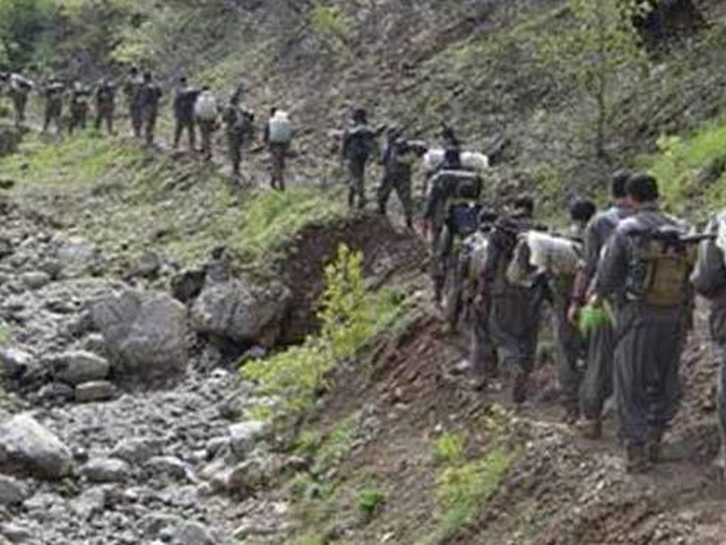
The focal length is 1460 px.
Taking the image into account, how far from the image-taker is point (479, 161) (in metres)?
14.9

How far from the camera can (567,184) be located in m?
17.3

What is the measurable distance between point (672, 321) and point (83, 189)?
65.3 feet

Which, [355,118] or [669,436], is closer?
[669,436]

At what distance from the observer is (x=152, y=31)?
38319 millimetres

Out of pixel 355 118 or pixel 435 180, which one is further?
pixel 355 118

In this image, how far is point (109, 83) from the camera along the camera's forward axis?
3419cm

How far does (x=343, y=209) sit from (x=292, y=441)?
5709 millimetres

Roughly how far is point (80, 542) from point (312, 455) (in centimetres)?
248

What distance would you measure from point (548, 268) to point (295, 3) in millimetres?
24528

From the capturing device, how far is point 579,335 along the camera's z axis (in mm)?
10085

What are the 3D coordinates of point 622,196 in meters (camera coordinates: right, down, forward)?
(1.58, -0.46, 8.94)

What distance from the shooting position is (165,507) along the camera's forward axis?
12961 mm

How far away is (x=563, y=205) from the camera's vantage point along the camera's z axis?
55.2 feet

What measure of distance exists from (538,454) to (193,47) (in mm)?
28287

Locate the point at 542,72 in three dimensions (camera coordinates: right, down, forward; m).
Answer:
(2.61, -2.90, 21.23)

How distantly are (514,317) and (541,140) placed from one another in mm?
8439

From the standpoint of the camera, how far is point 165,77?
119ft

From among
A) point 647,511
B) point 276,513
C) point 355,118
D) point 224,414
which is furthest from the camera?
point 355,118

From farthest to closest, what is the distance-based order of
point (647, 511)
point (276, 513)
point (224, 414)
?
point (224, 414)
point (276, 513)
point (647, 511)

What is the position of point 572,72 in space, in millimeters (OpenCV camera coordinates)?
(2623, -2503, 18356)

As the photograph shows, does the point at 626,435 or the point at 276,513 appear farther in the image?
the point at 276,513

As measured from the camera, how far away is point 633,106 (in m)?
18.5
